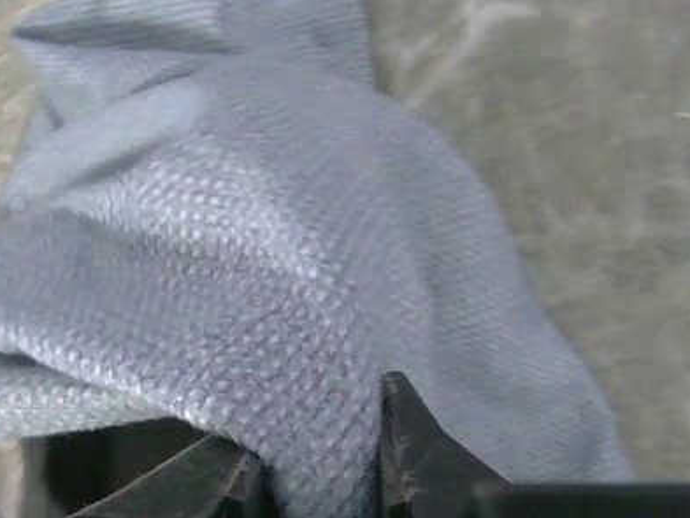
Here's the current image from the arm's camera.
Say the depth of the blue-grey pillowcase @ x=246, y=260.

approx. 14.4cm

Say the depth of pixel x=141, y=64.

approx. 27.3cm

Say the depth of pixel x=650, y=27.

approx. 22.9cm

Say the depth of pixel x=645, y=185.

approx. 23.0cm

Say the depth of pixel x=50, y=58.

approx. 29.0cm

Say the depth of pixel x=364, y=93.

approx. 22.5cm

